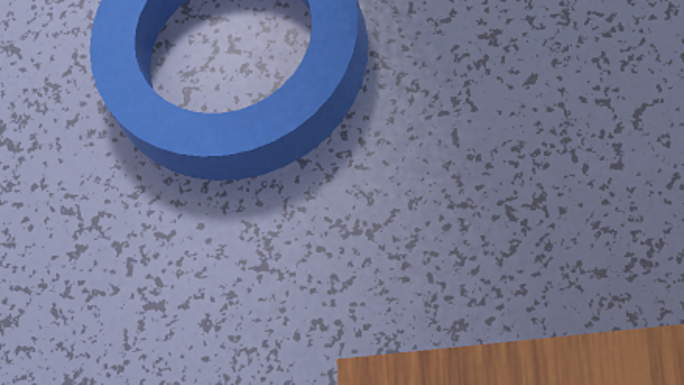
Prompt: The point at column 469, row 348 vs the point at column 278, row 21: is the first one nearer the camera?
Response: yes

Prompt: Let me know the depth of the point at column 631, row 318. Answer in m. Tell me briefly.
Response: About 0.761 m.

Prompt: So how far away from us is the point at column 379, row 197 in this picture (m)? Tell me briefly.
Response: About 0.803 m from the camera.

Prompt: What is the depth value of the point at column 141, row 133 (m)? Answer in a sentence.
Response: I'd estimate 0.809 m.

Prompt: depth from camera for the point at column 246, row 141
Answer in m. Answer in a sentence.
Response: The depth is 0.798 m.

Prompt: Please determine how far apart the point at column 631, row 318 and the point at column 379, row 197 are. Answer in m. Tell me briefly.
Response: Best guess: 0.116 m.

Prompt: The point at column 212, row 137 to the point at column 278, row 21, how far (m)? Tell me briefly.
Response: About 0.073 m.

